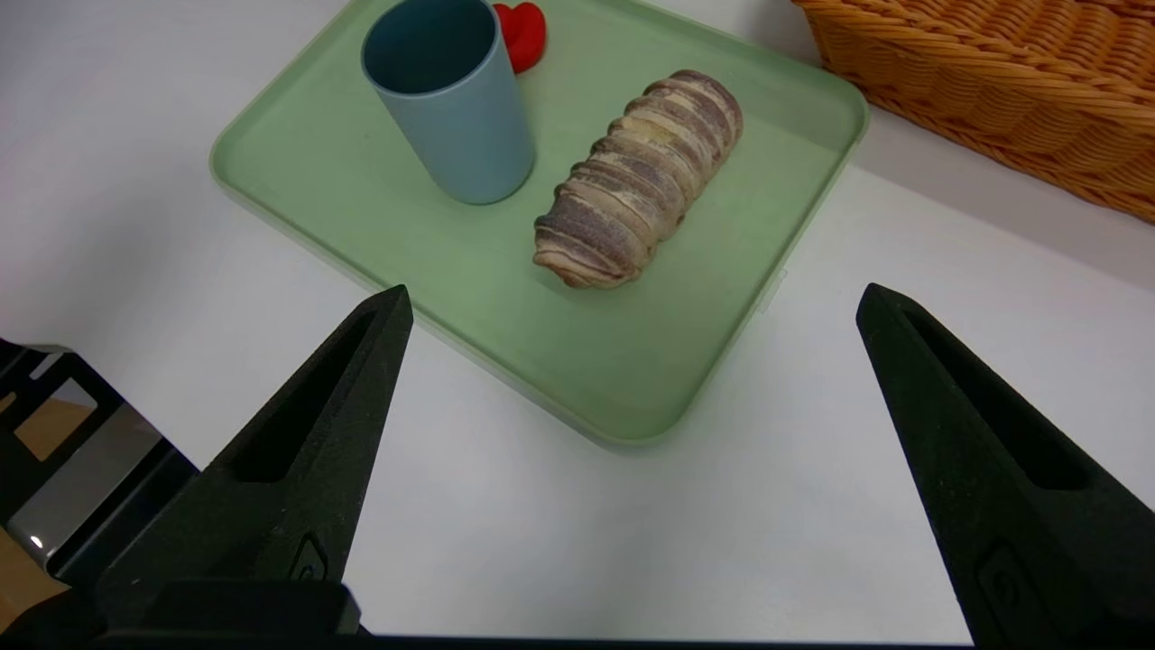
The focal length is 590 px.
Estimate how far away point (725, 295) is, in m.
0.329
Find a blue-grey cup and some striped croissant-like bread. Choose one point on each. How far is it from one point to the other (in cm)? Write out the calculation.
Blue-grey cup: pixel (435, 60), depth ≈ 32.7 cm
Striped croissant-like bread: pixel (627, 192), depth ≈ 31.3 cm
Difference across the image ≈ 13.2 cm
Depth difference = 32.7 - 31.3 = 1.4 cm
Straight-line distance = √(difference across the image² + depth difference²) = √(13.2² + 1.4²) = 13.3 cm
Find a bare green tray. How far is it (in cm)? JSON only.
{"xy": [607, 353], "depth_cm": 32.7}
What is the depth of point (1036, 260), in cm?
31.5
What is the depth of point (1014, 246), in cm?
32.0
